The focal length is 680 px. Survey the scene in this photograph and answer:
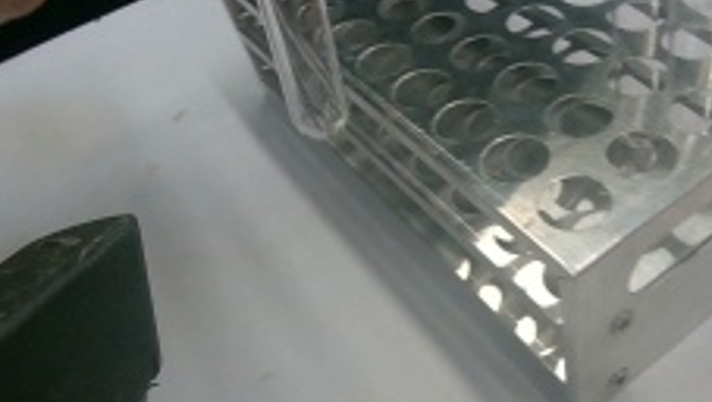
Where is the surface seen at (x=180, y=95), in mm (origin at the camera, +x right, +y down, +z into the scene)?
(-94, -57, 391)

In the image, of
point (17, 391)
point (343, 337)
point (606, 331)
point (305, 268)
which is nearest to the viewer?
point (17, 391)

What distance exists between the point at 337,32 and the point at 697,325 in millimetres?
161

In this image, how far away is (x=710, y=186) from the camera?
0.537ft

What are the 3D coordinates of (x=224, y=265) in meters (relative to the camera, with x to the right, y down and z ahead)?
(-0.053, 0.027, 0.290)

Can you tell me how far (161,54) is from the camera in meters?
0.426

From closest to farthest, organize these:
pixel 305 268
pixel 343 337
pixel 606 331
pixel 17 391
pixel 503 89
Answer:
pixel 17 391, pixel 606 331, pixel 503 89, pixel 343 337, pixel 305 268

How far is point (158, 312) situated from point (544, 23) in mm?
184

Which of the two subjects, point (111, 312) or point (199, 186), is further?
point (199, 186)

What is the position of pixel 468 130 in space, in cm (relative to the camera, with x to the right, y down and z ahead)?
(3.3, -2.0, 19.8)

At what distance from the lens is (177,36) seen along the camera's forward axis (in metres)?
0.438

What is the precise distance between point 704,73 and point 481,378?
117mm

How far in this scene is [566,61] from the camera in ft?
0.676

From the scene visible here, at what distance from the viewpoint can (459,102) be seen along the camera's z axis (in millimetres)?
207

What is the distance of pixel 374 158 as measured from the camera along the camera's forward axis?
24.8cm

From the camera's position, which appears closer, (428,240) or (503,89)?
(503,89)

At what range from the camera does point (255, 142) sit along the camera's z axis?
34.4 centimetres

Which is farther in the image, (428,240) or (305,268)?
(305,268)

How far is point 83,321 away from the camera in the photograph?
7.2cm

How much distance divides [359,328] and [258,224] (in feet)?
0.254

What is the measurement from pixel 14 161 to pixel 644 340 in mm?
333

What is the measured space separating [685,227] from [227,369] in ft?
0.541

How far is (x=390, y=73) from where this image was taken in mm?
227
